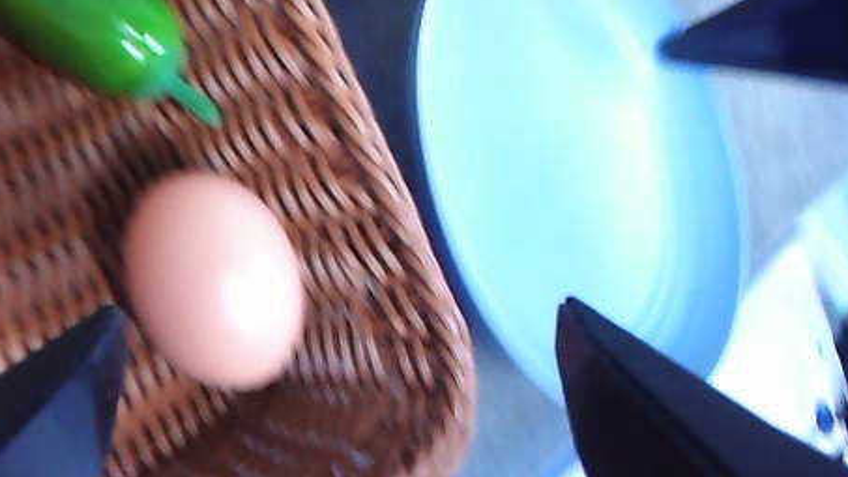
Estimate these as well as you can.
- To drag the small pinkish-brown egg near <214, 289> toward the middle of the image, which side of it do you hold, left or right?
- right
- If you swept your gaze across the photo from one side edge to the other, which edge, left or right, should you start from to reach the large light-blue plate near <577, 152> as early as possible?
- right
